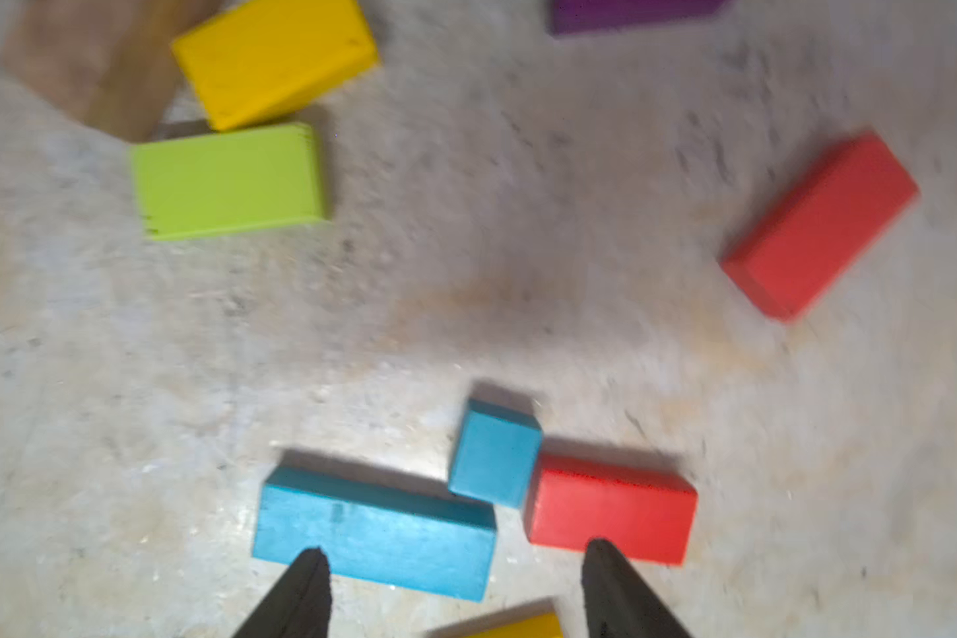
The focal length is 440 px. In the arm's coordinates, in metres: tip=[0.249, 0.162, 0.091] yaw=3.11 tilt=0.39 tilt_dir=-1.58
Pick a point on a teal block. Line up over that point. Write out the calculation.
Teal block: at (498, 444)
Spot straight below the gripper: (456, 464)
Offset right in the image ≈ 0.016 m
Offset up in the image ≈ 0.008 m
Image right, in the arm's axes = (cos(yaw), sin(yaw)) = (cos(3.11), sin(3.11)) = (-1.000, 0.032)
Image up, in the arm's axes = (-sin(yaw), cos(yaw)) = (-0.032, -1.000)
Move = offset right × image right + offset up × image up = 0.016 × (-1.000, 0.032) + 0.008 × (-0.032, -1.000) = (-0.016, -0.007) m
New position = tip + move = (0.249, 0.162) + (-0.016, -0.007) = (0.233, 0.155) m
Length of the move = √((-0.016)² + (-0.007)²) = 0.017 m
Lined up before moving (within 0.02 m)? 0.017 < 0.02, so yes
